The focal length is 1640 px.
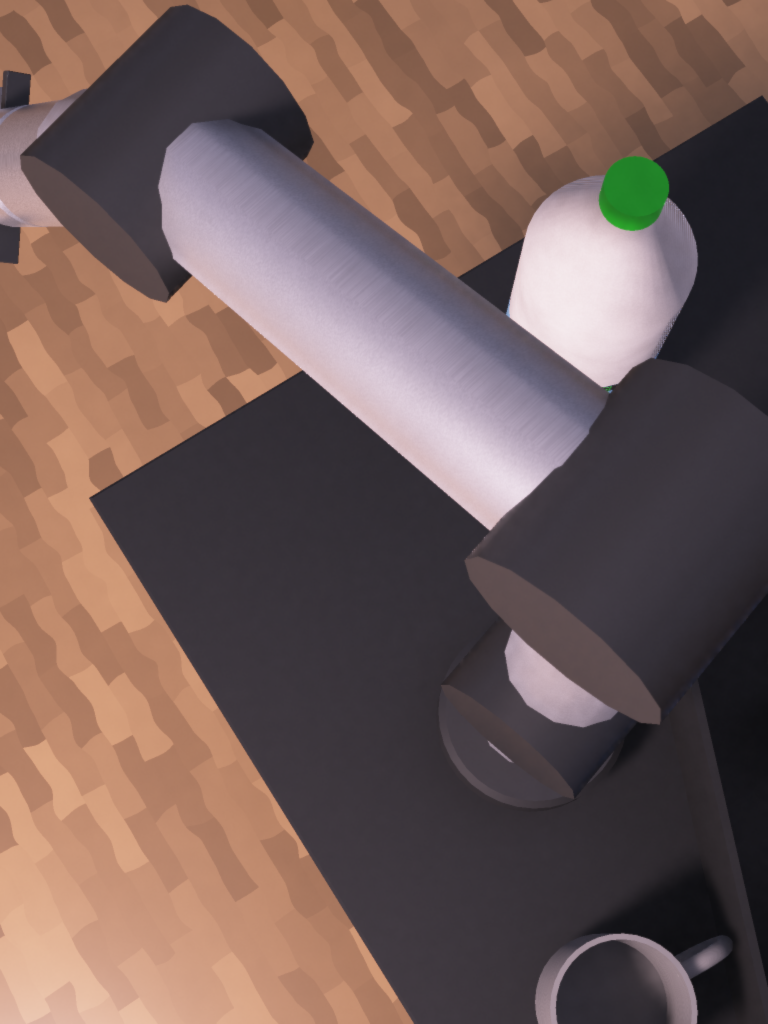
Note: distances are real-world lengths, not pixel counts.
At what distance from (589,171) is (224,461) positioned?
87.4 centimetres

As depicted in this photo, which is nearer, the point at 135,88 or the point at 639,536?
the point at 639,536

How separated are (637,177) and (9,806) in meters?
1.07

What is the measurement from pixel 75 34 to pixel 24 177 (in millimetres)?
1120

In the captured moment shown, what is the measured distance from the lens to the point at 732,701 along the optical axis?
100.0 cm

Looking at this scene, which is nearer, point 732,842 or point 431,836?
point 732,842

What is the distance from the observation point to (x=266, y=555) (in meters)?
1.02

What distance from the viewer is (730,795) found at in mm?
986

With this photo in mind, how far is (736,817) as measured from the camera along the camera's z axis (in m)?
0.98

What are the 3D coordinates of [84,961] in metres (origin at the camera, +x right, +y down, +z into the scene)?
(-0.285, 0.428, 1.561)

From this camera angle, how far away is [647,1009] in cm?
95.3

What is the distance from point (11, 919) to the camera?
61.80 inches

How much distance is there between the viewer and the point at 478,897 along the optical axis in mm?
972

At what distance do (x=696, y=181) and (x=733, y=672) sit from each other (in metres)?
0.33

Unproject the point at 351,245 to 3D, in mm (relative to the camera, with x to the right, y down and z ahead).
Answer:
(-12, -100, 615)

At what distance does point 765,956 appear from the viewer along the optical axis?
963 millimetres

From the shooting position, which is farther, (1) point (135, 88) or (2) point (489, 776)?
(2) point (489, 776)
